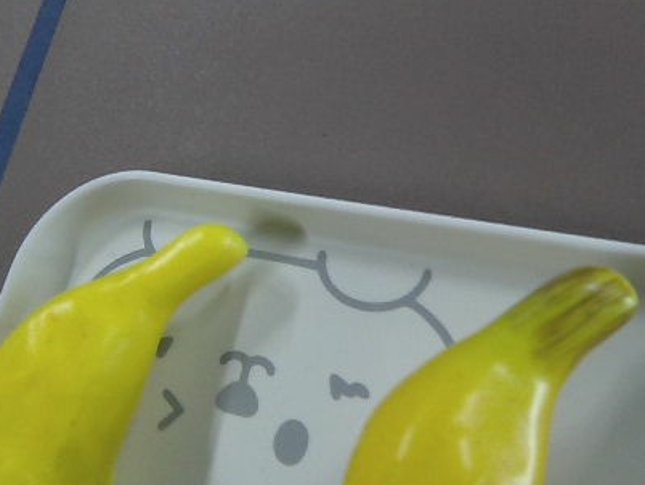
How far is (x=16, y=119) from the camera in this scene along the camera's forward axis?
0.833 ft

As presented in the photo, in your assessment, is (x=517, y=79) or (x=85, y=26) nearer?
(x=517, y=79)

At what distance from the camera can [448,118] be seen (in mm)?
204

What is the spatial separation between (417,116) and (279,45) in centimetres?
5.2

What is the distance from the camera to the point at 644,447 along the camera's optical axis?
0.538 feet

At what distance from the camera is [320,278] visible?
201mm

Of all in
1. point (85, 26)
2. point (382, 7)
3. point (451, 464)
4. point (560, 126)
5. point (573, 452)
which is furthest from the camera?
point (85, 26)

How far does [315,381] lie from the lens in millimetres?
193

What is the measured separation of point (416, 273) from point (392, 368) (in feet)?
0.081

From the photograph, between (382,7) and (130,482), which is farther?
(382,7)

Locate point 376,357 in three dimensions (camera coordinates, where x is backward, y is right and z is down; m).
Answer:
(-0.190, 0.014, 0.029)

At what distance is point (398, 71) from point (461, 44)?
0.064ft

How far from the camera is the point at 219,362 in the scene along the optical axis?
20.3 centimetres

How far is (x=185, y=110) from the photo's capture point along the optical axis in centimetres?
23.3

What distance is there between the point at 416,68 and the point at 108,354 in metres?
0.113

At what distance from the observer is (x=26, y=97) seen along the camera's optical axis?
0.256m

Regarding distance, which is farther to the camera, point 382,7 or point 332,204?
point 382,7

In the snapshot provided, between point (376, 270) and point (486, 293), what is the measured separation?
0.097 feet

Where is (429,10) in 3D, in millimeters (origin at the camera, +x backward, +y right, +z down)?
(-216, 32, -69)

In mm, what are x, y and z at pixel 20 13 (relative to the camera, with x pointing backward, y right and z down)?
(-269, -108, -82)

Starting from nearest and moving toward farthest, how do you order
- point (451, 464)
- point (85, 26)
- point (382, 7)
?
point (451, 464) < point (382, 7) < point (85, 26)

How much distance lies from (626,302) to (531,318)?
0.070ft

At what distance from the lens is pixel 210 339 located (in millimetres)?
205
